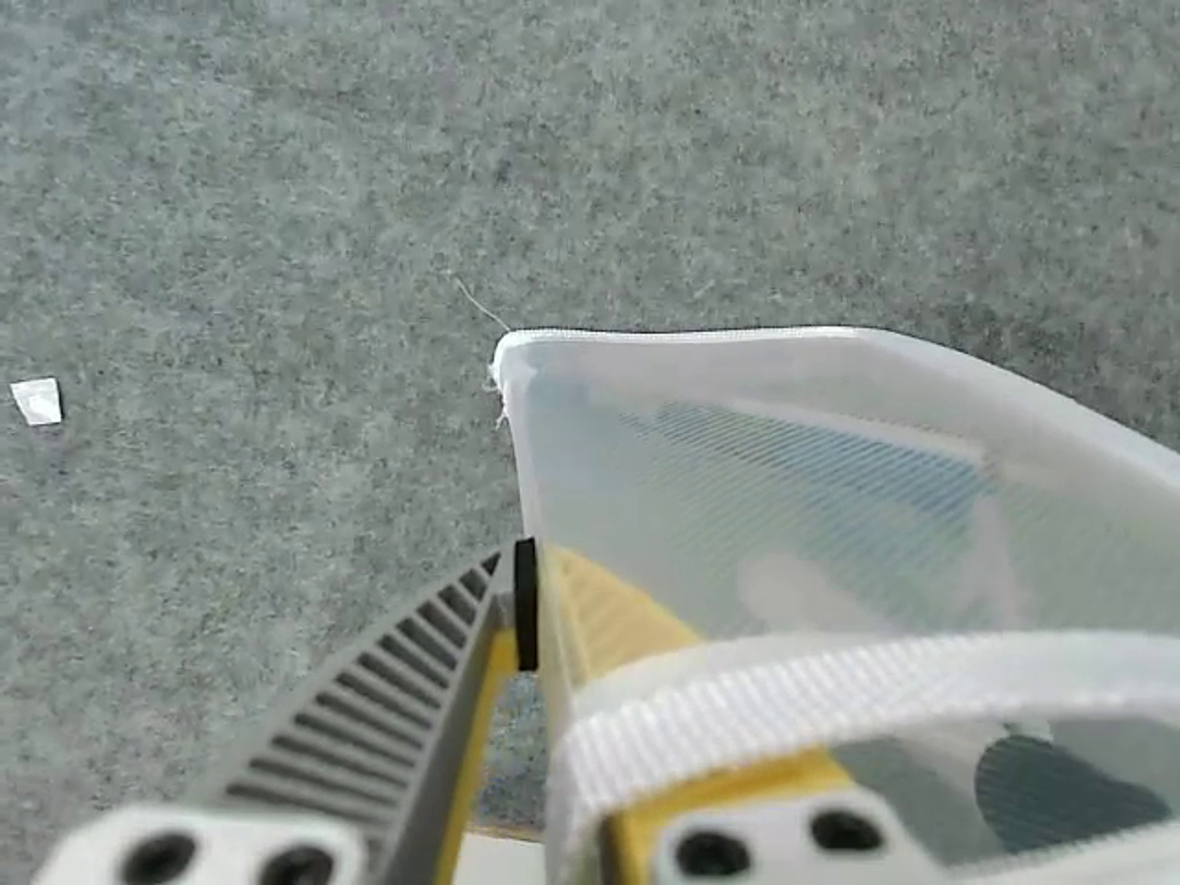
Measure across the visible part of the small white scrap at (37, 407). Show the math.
True size ≈ 1.4 cm
Endpoints: (33, 381), (40, 425)
Apparent size = sqrt((40 - 33)^2 + (425 - 381)^2) = 45 px
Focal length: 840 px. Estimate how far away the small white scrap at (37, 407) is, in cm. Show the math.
Depth = focal length * true size / apparent size = 840 * 1.4 / 45 = 26.1 cm
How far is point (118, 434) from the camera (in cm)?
26.8
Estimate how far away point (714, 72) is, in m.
0.287
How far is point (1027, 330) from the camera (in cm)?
29.4
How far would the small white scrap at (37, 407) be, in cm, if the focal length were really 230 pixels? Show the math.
Depth = focal length * true size / apparent size = 230 * 1.4 / 45 = 7.2 cm
